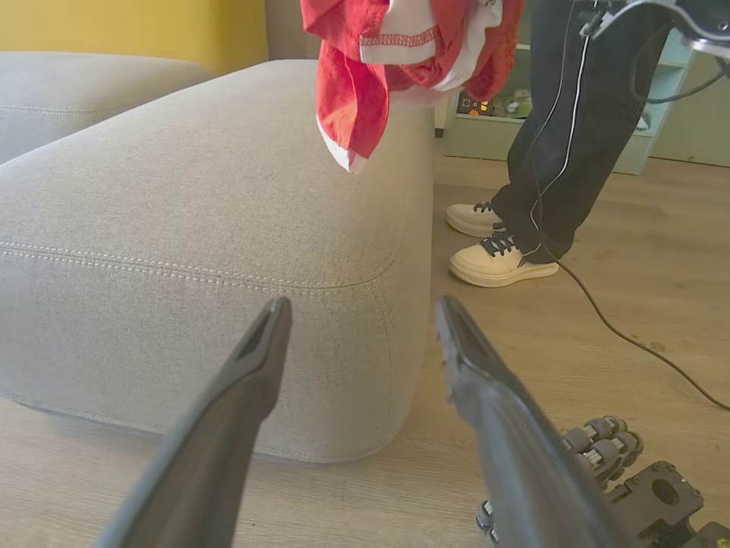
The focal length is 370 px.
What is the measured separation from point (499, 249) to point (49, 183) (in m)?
0.804

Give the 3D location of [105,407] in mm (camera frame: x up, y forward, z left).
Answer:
(-149, 421, 290)

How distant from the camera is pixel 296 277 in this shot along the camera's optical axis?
0.317 m

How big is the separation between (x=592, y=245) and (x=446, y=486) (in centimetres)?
83.7

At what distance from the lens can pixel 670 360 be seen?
28.34 inches

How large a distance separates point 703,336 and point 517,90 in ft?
3.546

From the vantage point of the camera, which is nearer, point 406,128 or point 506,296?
point 406,128

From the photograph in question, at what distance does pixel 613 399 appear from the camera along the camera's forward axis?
0.645m

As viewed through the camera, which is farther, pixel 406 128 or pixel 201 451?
pixel 406 128

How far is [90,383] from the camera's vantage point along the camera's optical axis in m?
0.395

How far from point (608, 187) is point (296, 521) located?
4.815ft

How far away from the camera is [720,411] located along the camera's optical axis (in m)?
0.626

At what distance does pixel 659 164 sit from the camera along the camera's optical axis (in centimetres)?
159.2

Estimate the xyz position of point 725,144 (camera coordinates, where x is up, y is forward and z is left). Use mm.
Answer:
(568, 1529, -1588)

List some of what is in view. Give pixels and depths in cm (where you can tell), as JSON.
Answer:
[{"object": "jersey", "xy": [377, 75], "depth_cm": 23.4}, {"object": "black cable", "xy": [655, 352]}]

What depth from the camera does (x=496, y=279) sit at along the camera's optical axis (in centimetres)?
87.6

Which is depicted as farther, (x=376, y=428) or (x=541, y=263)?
(x=541, y=263)

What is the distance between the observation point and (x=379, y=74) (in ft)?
0.758
